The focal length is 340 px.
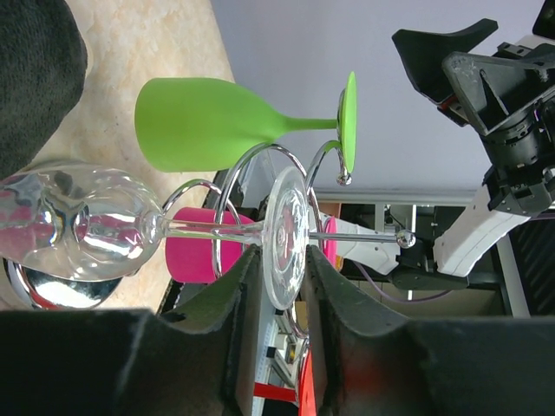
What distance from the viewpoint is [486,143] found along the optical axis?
0.40m

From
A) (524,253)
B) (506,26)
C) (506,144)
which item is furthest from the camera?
(524,253)

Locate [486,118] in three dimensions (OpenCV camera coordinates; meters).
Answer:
(0.183, -0.081, 0.301)

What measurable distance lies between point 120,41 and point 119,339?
0.43m

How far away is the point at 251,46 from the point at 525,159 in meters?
0.52

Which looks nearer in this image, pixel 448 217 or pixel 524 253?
pixel 448 217

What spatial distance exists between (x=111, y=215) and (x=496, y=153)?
0.41 m

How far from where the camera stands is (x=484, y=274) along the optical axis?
4187 mm

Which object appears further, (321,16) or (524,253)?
(524,253)

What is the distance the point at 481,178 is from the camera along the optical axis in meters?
0.85

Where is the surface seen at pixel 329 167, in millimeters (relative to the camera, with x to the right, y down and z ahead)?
(129, -110, 914)

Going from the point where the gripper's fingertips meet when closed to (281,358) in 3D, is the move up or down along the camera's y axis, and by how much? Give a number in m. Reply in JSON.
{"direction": "down", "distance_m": 0.441}

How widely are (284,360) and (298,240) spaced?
103.1cm

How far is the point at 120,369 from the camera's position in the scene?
0.03 meters

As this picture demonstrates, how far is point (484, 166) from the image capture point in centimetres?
81.9

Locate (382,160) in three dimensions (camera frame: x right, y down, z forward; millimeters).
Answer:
(256, -121, 858)

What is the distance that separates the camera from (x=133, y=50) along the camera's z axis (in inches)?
15.77

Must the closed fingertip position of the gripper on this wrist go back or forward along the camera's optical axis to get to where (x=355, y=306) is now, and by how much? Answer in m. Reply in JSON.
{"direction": "back", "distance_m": 0.068}

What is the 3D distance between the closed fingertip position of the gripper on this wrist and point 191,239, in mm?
210

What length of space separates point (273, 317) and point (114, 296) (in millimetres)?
680

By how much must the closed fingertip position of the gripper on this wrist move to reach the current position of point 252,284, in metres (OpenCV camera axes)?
(-0.009, 0.003, -0.052)

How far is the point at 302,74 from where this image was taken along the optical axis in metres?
0.71

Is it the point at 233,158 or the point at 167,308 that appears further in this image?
the point at 167,308

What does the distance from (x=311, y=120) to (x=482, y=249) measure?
0.41 m

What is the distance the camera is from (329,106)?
2.493 ft

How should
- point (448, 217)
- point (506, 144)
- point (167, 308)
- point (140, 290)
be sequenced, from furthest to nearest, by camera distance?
1. point (448, 217)
2. point (167, 308)
3. point (140, 290)
4. point (506, 144)

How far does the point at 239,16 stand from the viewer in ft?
2.08
